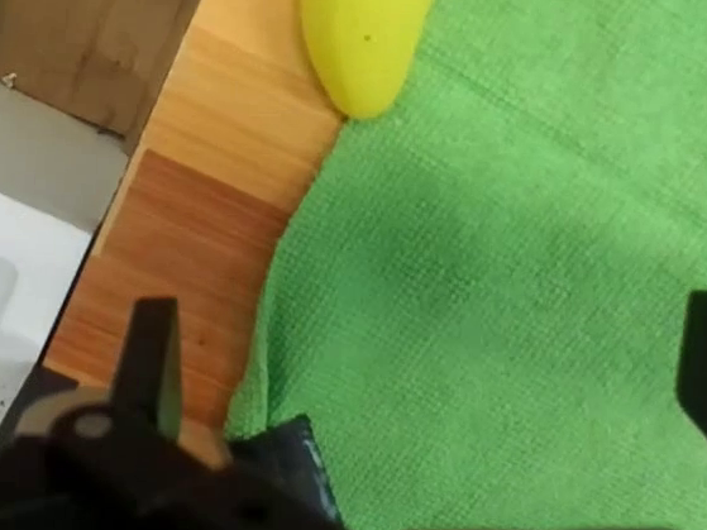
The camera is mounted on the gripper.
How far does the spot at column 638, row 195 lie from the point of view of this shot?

20.7 cm

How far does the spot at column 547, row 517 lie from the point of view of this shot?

22.6 cm

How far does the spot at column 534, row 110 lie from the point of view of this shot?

19.8 cm

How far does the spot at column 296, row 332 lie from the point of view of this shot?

20.3 cm

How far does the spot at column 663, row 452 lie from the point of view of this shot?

22.5 cm

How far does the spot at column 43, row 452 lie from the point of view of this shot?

11.0 cm

